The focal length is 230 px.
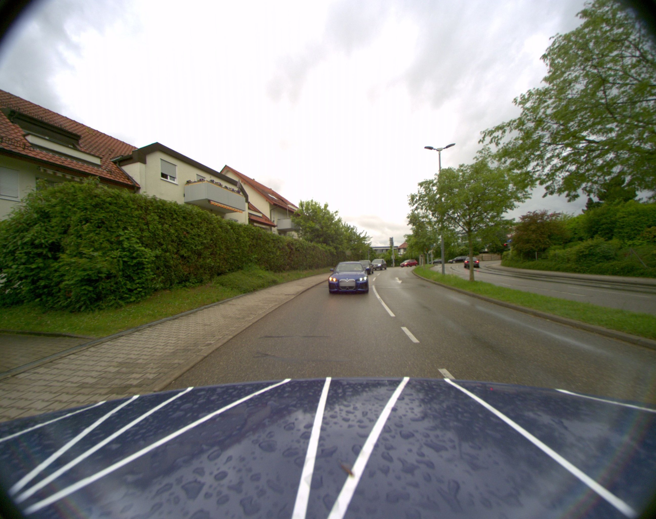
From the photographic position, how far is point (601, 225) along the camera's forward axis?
17794 millimetres

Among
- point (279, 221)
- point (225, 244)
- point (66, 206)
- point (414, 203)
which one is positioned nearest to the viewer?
point (66, 206)

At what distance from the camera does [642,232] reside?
15466 millimetres

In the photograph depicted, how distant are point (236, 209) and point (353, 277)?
1262 cm

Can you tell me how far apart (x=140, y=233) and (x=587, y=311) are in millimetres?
12349

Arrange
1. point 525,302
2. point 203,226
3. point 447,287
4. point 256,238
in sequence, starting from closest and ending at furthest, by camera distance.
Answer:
point 525,302 → point 203,226 → point 447,287 → point 256,238

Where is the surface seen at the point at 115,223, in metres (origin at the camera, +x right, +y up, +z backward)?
(-5.73, 1.04, -6.17)

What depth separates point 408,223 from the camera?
2393cm

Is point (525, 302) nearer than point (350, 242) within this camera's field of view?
Yes

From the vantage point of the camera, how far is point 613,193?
503 cm

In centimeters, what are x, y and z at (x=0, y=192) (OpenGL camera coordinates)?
(-1359, 286, -951)

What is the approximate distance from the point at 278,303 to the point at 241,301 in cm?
151

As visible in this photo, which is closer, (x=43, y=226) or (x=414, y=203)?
(x=43, y=226)

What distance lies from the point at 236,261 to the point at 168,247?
14.8 feet

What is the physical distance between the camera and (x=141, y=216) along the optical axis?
22.9 ft

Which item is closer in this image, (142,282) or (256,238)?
(142,282)

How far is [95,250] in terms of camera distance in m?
5.82

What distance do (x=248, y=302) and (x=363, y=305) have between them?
440 cm

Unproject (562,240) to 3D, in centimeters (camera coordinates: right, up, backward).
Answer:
(2322, 209, -2290)

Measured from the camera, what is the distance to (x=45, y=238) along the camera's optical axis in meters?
5.88

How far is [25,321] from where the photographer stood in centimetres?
591

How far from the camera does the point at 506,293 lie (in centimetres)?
863

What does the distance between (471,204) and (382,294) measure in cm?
554
